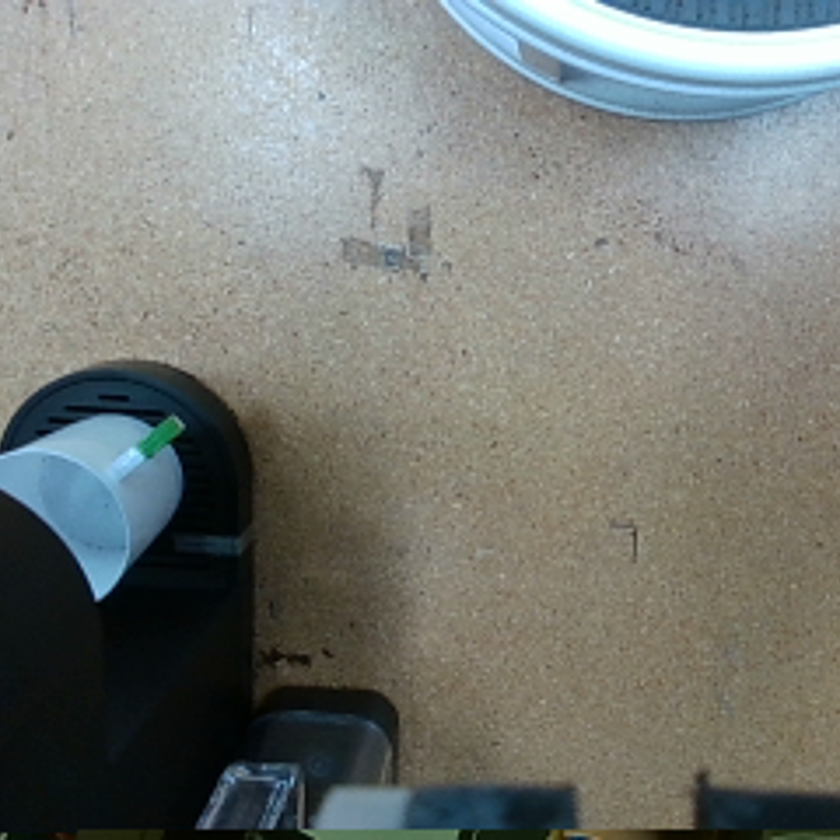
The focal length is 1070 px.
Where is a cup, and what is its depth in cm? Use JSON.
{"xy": [103, 516], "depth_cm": 47.3}
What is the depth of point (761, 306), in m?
0.531
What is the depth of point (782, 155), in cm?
51.5
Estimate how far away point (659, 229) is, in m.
0.524
